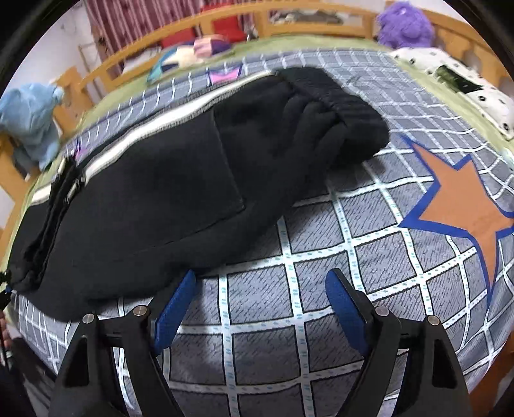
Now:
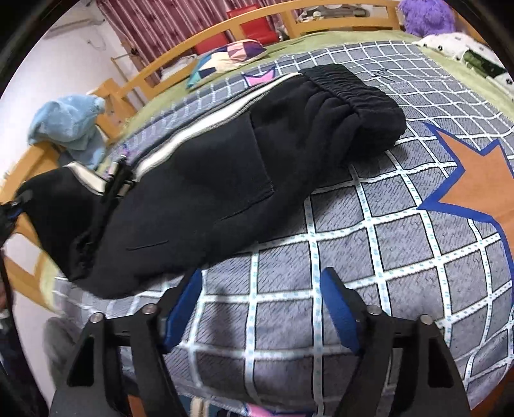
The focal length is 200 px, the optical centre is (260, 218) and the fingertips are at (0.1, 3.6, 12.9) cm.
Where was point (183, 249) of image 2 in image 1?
[142, 269]
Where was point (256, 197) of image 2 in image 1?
[225, 210]
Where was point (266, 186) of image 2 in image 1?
[235, 197]
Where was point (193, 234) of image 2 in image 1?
[153, 250]
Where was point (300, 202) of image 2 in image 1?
[274, 218]
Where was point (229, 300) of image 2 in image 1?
[198, 330]
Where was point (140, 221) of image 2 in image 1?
[91, 231]
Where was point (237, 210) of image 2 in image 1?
[203, 225]
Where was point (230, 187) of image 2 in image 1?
[194, 196]
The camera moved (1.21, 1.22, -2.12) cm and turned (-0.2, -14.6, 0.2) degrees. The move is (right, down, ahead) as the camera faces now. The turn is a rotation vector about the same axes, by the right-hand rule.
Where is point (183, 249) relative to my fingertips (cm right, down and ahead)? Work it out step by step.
Same point in image 1: (142, 269)
Lens distortion: too large to triangulate
Depth ≈ 16.0 cm
Right of the camera ≈ -6.6 cm
Down from the camera ≈ 2.6 cm
From the fingertips = (right, down, depth) - fingertips = (-6.6, 2.6, 16.0) - (0.1, 3.6, 12.9) = (-6.7, -1.0, 3.1) cm
Between the fingers? no
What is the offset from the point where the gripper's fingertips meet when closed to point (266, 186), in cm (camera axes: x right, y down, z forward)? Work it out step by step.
Same point in image 1: (235, 197)
Lens distortion: small
Corrected for the turn = (235, 197) rotated by (0.2, 14.6, -0.2) degrees = (286, 196)
Disparity in x = 286 - 266 = 20 px
Pixels from centre = 286 - 260 = 26 px
Depth = (focal length · move right - pixels from centre · move ahead) / disparity = (200 · 1.21 - 26 · (-2.12)) / 20 = (242 - (-55.12)) / 20 = 297.12 / 20 = 14.9 cm
Right of the camera = (x - centre x) · depth / focal length = (266 - 260) · 14.9 / 200 = 0.4 cm
Down from the camera = (y - centre y) · depth / focal length = (186 - 218) · 14.9 / 200 = -2.4 cm
From the fingertips = (right, down, depth) - fingertips = (0.4, -2.4, 14.9) - (0.1, 3.6, 12.9) = (0.3, -6.0, 2.0) cm
Between the fingers? no
